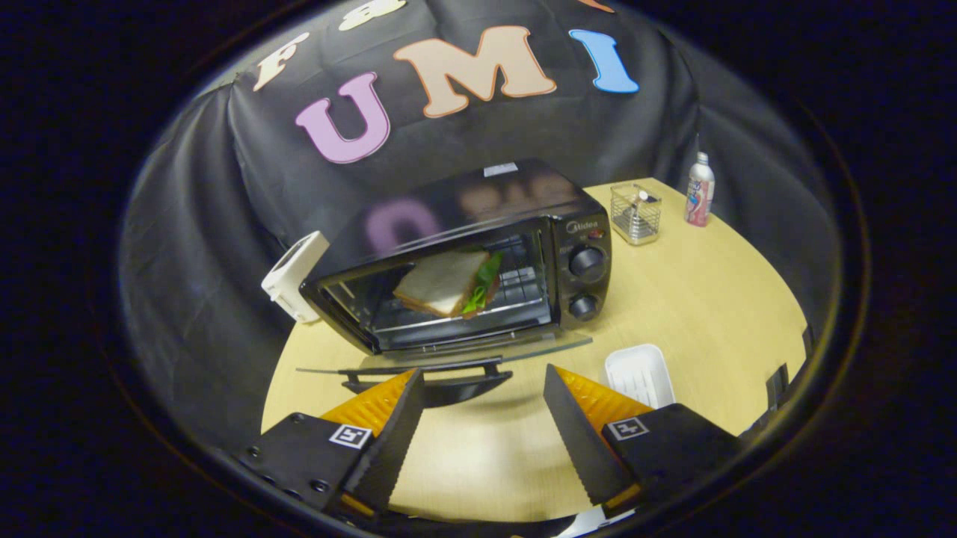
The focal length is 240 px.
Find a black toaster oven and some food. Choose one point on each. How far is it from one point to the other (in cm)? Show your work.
Black toaster oven: at (510, 208), depth ≈ 21.7 cm
Food: at (446, 288), depth ≈ 29.2 cm
Difference in the image plane ≈ 11.2 cm
Depth difference = 29.2 − 21.7 = 7.5 cm
Distance = √(difference in the image plane² + depth difference²) = √(11.2² + 7.5²) = 13.5 cm
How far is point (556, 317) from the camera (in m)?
0.293
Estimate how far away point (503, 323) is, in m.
0.315
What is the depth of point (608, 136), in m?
0.522
